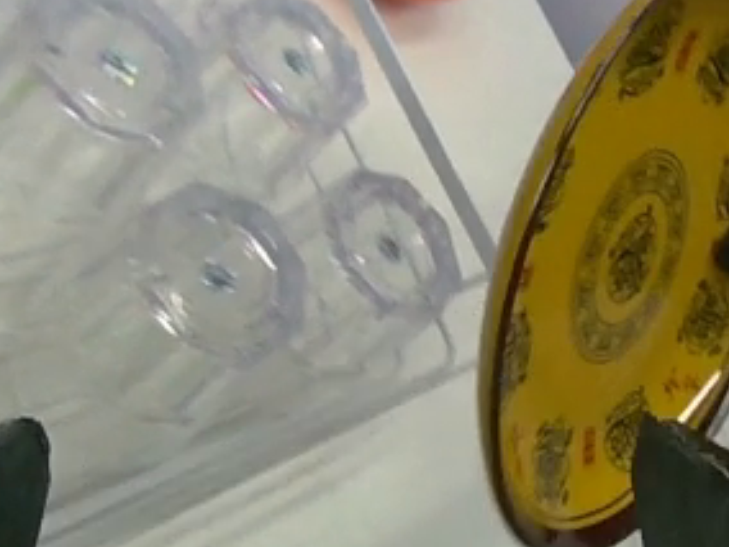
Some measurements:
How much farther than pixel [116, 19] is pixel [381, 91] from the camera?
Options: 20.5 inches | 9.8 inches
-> 9.8 inches
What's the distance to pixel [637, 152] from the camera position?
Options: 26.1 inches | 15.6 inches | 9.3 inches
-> 9.3 inches
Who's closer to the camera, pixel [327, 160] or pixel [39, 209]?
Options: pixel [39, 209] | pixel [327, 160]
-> pixel [39, 209]
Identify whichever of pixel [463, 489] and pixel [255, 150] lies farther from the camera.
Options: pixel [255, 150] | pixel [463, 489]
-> pixel [463, 489]
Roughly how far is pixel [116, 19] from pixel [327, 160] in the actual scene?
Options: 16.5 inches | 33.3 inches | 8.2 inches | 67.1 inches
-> 8.2 inches
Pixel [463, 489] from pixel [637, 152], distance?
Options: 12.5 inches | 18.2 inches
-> 12.5 inches
